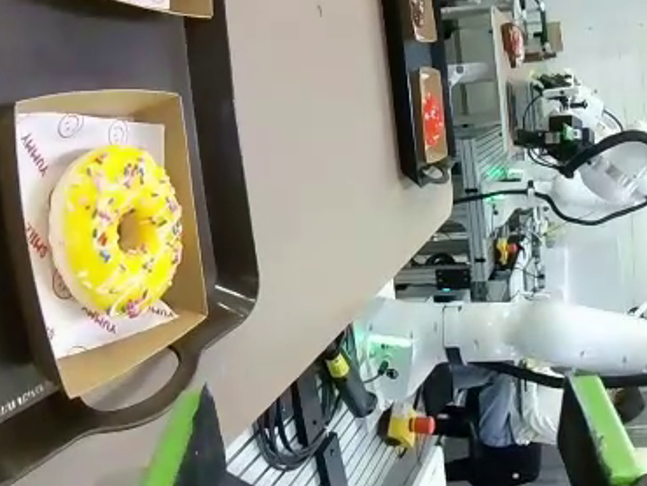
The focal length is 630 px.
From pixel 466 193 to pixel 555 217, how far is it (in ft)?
1.894

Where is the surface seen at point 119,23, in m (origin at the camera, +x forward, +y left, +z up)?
(0.374, 0.132, 0.137)

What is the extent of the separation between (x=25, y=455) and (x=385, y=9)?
2.526 feet

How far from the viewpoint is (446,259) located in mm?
2814

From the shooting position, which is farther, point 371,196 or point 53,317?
point 371,196

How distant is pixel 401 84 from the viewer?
881 mm

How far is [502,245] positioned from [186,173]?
2.627 meters

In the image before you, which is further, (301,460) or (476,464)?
(476,464)

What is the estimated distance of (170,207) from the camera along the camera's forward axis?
36.3 centimetres

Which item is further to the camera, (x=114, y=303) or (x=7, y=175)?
(x=114, y=303)

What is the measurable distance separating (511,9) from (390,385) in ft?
9.650

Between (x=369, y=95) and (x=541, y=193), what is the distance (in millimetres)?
2066

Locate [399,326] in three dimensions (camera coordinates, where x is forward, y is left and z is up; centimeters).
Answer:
(115.5, -13.8, -15.4)

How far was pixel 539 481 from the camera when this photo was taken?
11.160 feet

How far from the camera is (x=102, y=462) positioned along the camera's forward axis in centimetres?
34.8

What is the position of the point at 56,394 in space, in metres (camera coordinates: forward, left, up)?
(0.322, 0.147, -0.084)

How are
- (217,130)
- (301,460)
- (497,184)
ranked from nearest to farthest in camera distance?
(217,130) → (301,460) → (497,184)

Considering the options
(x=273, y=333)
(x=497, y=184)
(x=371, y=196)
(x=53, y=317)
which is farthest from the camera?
(x=497, y=184)

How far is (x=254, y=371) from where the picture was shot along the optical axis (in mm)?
520

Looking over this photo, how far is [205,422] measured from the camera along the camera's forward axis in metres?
0.136

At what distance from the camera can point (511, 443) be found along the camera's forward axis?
126.54 inches

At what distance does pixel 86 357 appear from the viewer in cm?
32.8

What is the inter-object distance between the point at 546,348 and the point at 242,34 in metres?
0.754
